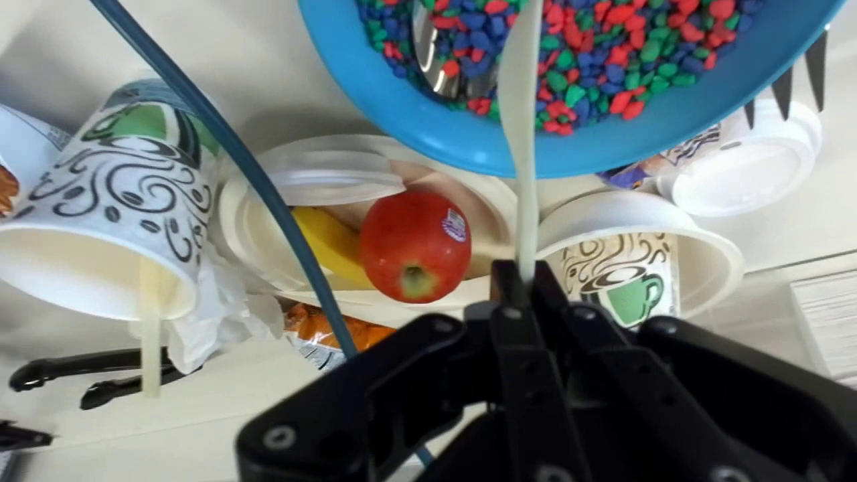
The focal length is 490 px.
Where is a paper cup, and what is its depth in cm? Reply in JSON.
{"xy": [117, 205], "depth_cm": 21.0}
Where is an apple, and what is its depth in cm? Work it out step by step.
Location: (415, 231)
Edge pixels: (359, 246), (471, 246)
Apparent size = 471 - 359 = 112 px
Real size: about 7.1 cm
Distance from the camera = focal length * real size / apparent size = 490 * 7.1 / 112 = 31.1 cm
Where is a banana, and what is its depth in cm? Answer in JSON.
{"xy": [331, 238], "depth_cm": 34.8}
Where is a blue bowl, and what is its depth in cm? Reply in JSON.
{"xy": [456, 138], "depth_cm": 22.4}
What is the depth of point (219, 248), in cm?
38.4
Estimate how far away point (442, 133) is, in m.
0.22
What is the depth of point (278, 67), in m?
0.26
